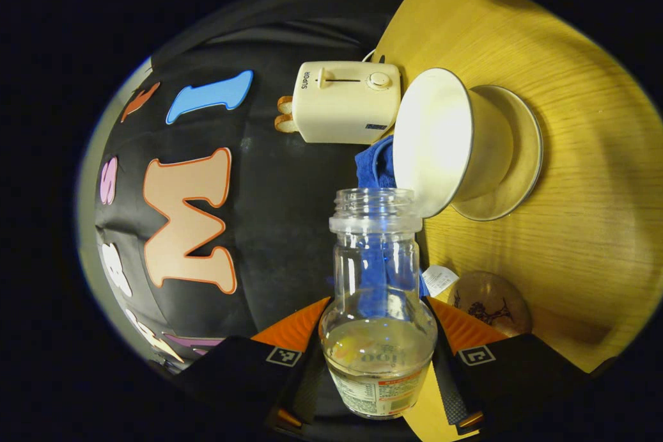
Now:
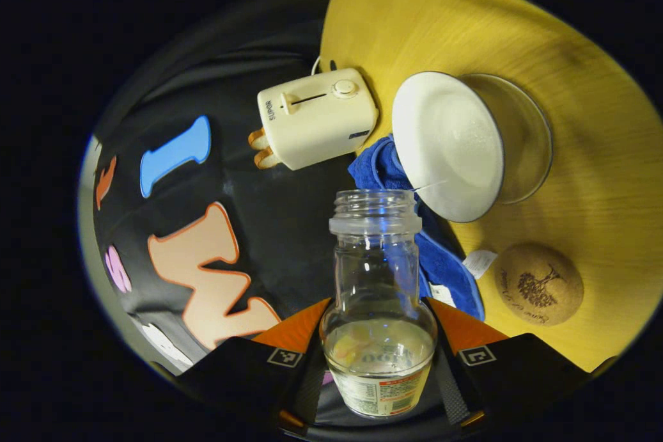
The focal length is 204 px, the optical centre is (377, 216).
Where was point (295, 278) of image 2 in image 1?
[265, 242]
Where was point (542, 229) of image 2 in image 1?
[504, 260]
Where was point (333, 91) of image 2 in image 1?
[367, 79]
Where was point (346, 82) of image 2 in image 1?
[383, 75]
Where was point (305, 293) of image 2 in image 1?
[271, 259]
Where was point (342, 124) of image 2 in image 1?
[364, 112]
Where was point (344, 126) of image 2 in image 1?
[364, 115]
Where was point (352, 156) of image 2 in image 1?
[366, 147]
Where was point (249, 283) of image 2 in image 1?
[222, 231]
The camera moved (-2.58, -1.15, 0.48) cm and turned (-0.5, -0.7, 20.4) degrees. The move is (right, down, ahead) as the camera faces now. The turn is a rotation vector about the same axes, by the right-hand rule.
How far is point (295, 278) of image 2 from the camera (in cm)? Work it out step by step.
Same point in image 1: (265, 242)
Lens distortion: too large to triangulate
Estimated depth ≈ 40.0 cm
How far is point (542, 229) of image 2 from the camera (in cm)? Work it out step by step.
Same point in image 1: (504, 260)
Lens distortion: too large to triangulate
Estimated depth ≈ 11.9 cm
